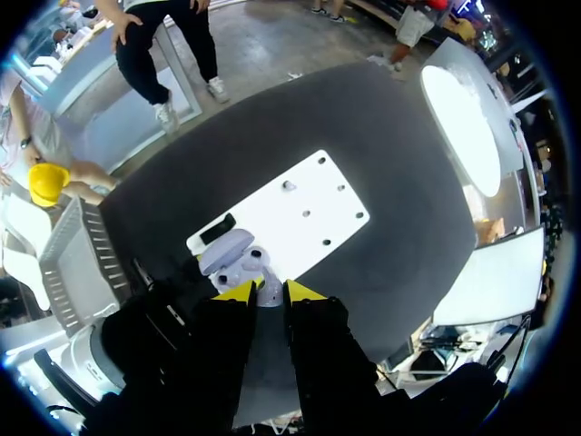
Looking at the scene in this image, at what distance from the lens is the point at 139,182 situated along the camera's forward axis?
308mm

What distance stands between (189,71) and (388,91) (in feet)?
4.840

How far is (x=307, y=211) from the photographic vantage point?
1.043ft

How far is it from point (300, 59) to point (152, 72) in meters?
1.198

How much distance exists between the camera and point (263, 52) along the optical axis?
3.824 ft

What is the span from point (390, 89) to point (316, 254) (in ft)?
1.547

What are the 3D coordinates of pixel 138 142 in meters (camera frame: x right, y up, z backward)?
(-0.961, 0.484, -0.992)

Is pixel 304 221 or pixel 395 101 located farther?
pixel 395 101

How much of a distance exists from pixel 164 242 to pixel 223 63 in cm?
150.8

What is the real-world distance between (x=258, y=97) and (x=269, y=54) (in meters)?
1.321

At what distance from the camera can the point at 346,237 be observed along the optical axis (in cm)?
31.8

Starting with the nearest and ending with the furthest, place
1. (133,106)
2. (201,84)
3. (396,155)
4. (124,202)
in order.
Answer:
(124,202), (396,155), (133,106), (201,84)

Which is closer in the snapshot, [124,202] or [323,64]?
[124,202]

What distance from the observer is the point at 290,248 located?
1.018 feet

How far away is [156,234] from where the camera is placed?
0.982 feet

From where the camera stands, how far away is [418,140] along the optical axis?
1.176 ft

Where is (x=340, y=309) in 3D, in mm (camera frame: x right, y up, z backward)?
(30, -47, -82)

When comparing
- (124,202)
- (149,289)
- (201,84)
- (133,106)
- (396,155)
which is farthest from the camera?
(201,84)

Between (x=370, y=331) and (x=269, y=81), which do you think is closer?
(x=370, y=331)

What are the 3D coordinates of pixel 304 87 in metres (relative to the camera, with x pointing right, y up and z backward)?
(0.056, 0.276, -0.356)

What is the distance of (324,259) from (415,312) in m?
0.277

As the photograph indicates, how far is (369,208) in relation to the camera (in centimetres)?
33.1

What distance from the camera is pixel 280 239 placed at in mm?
310
